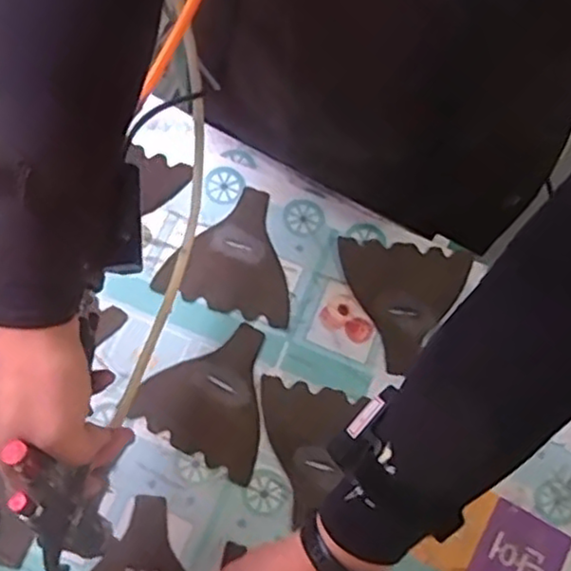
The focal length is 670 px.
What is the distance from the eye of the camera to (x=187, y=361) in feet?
1.938

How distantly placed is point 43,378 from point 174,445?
226mm

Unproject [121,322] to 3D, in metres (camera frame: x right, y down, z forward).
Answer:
(-0.149, 0.035, 0.597)

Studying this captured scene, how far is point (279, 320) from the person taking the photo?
0.617 m

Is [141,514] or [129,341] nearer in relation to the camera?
[141,514]

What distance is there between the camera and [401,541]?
1.410 ft

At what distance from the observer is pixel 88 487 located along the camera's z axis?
1.403 feet

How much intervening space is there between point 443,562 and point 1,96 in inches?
19.14

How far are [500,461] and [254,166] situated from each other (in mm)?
376

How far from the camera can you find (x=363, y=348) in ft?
2.031

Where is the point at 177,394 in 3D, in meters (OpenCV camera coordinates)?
(-0.096, 0.097, 0.579)

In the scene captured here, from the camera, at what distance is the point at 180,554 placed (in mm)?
527

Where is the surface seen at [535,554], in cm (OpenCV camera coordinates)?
(21.3, 23.2, 58.0)

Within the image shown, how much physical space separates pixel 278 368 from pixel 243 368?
0.032m

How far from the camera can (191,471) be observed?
1.815 ft

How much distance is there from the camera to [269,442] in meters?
0.573

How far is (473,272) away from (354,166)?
0.561 feet

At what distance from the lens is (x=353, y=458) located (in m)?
0.433

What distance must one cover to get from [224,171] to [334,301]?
16.5 cm
